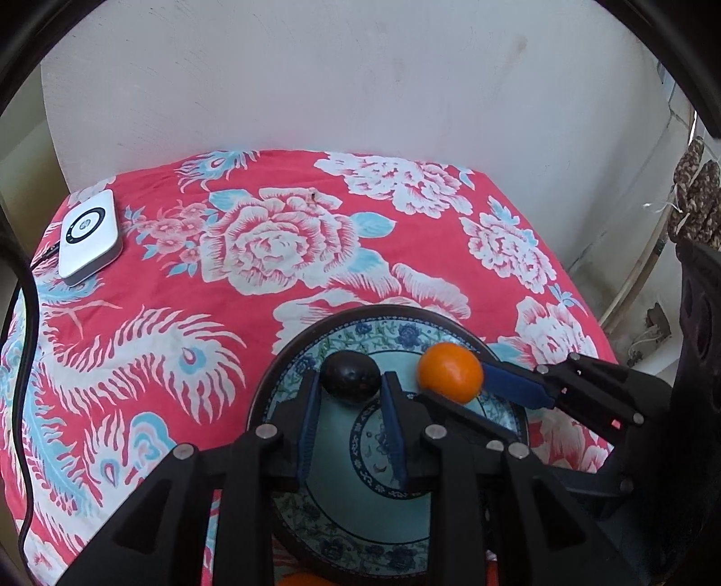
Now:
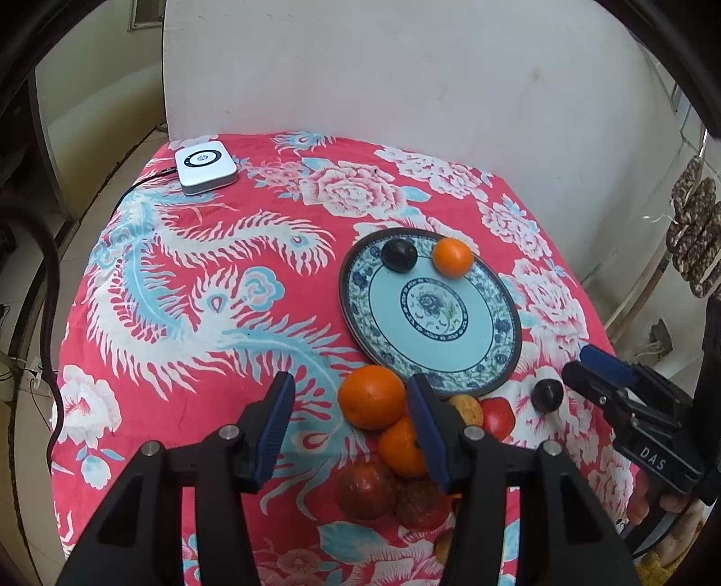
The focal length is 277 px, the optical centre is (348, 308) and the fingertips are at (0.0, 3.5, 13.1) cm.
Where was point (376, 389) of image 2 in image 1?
out of view
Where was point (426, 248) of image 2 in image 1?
[392, 334]
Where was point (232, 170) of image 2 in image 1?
[114, 239]
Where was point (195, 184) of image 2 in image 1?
[73, 272]
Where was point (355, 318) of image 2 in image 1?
[278, 504]
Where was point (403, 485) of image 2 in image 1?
out of view
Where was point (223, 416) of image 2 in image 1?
out of view
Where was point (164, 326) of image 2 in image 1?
[72, 497]
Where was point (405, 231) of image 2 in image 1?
[354, 313]
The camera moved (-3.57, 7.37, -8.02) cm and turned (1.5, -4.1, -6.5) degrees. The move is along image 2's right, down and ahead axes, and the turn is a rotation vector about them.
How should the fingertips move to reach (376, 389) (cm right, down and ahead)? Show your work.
In image 1: out of view, so can't triangulate
Estimated depth ≈ 12.7 cm
Right of the camera = (x − centre x) × depth ÷ focal length = (376 − 348) × 12.7 ÷ 277 = 1.3 cm
Down from the camera = (y − centre y) × depth ÷ focal length = (389 − 308) × 12.7 ÷ 277 = 3.7 cm
Offset = (right, down, depth) − fingertips = (1.3, 3.7, 12.7) − (0.0, 3.5, 13.1) = (1.3, 0.2, -0.4) cm
If I closed now, would that point be between the fingertips? yes
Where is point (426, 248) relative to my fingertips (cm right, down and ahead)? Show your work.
In image 1: (392, 334)
Lens distortion: small
Corrected for the turn = (392, 334) rotated by (-1.5, 4.1, 6.5) degrees = (409, 348)
Shift in y = 348 − 248 = 100 px
Pixels from centre = 348 − 308 = 40 px
Depth = (focal length × move down − pixels from centre × move ahead) ÷ shift = (277 × 7.37 − 40 × (-8.02)) ÷ 100 = (2041.49 − (-320.8)) ÷ 100 = 2362.29 ÷ 100 = 23.6 cm
Right of the camera ≈ 7.0 cm
Down from the camera ≈ -5.3 cm
Offset = (right, down, depth) − fingertips = (7.0, -5.3, 23.6) − (0.0, 3.5, 13.1) = (7.0, -8.8, 10.5) cm
If I closed now, would that point be between the fingertips? no
